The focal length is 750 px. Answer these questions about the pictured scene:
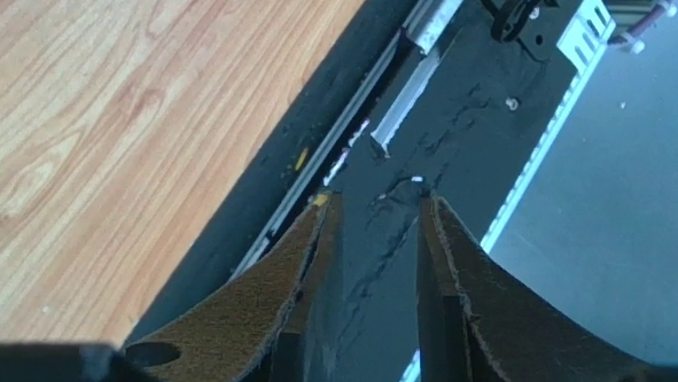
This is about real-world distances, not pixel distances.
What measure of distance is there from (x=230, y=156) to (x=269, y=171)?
2.4cm

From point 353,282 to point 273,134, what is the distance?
94 millimetres

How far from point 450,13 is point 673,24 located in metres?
0.220

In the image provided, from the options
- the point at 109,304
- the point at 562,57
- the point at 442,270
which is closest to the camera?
the point at 442,270

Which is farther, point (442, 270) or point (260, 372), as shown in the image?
point (442, 270)

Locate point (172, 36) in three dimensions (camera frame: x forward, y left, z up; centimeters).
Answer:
(31.7, 7.1, 6.6)

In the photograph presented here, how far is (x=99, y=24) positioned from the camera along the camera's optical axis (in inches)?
11.76

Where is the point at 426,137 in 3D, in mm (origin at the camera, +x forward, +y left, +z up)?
(407, -48, 30)

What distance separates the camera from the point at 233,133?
345 mm

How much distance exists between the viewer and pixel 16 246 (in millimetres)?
301

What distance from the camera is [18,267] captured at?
0.997 ft

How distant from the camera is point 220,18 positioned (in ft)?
1.075

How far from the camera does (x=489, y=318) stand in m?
0.087

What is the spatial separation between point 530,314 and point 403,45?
318 millimetres

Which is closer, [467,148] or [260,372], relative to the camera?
[260,372]

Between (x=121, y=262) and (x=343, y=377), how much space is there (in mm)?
142

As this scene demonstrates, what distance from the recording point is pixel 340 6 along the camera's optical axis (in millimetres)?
361

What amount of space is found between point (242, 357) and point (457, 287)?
0.034 m

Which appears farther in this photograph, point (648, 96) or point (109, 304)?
point (648, 96)

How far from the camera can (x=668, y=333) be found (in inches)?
23.69

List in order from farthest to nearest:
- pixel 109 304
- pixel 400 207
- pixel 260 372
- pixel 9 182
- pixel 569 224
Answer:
pixel 569 224 > pixel 400 207 > pixel 109 304 > pixel 9 182 > pixel 260 372

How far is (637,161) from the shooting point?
0.527m

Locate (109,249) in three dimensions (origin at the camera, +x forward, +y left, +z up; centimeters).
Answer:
(32.3, 9.6, -2.4)
